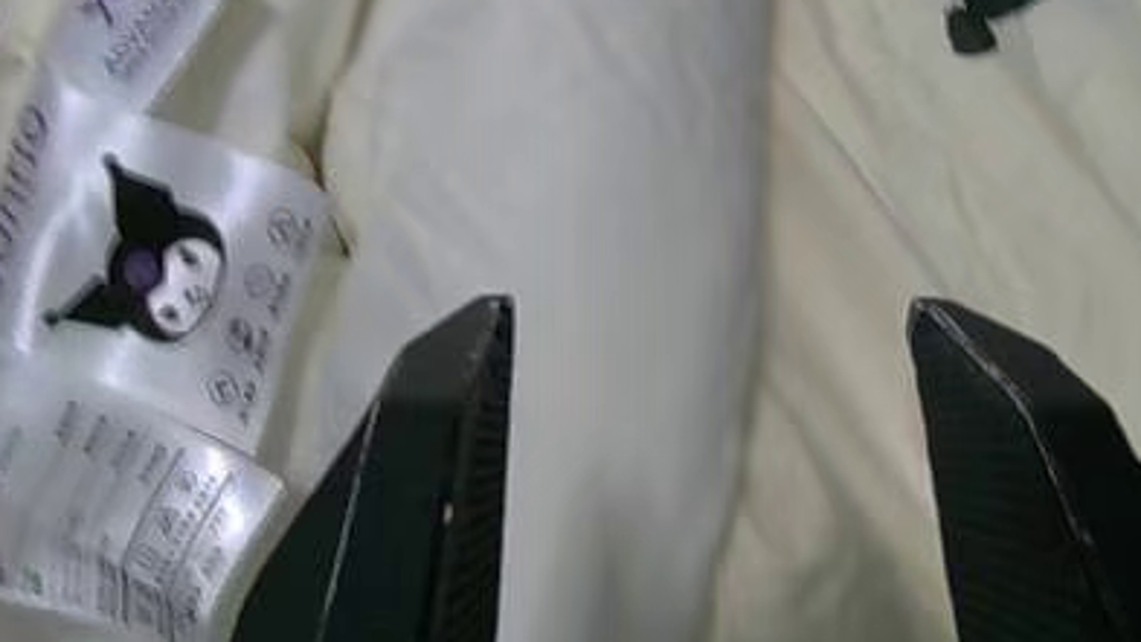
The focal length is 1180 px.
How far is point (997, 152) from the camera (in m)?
0.365
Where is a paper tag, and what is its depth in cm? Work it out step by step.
Position in the image: (146, 251)
Opposite edges: (98, 377), (196, 135)
Span in the image = √((196 - 98)² + (377 - 135)²) = 261 px
Real span ≈ 5.6 cm
Distance from the camera = focal length · real span / span in the image = 1180 · 5.6 / 261 = 25.3 cm
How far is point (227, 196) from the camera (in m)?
0.252
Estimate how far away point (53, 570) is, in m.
0.250
